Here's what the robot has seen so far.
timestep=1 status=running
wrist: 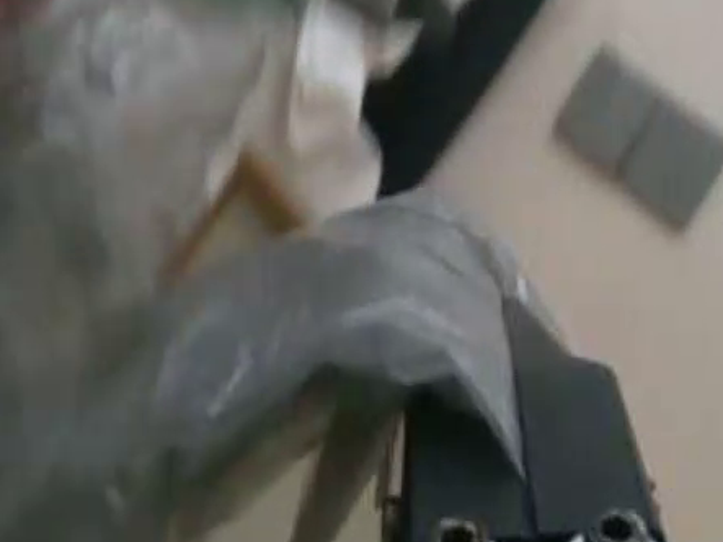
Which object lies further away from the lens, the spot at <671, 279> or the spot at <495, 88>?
spot at <495, 88>
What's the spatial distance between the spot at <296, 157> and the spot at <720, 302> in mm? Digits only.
419
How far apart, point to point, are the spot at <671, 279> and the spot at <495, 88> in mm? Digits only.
275
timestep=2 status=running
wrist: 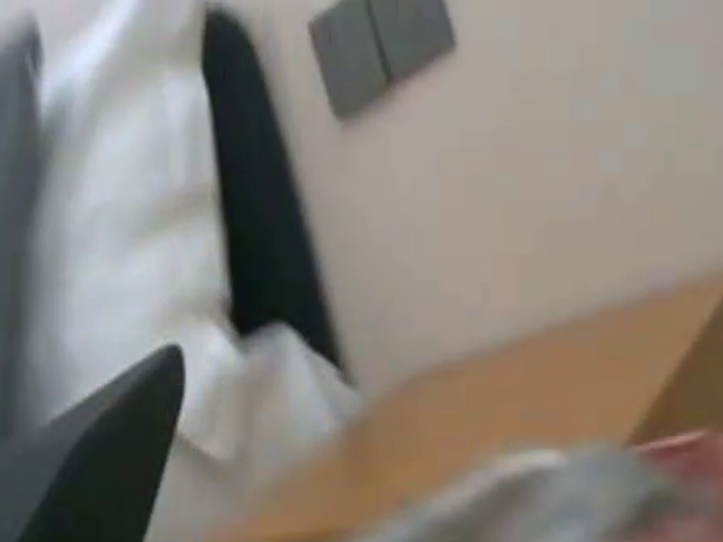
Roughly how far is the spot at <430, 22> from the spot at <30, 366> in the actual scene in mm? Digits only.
499
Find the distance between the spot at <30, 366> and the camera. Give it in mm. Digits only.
863
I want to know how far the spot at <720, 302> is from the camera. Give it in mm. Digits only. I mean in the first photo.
737
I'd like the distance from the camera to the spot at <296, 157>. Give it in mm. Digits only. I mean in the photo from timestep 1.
727
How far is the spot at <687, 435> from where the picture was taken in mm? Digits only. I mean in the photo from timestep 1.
715
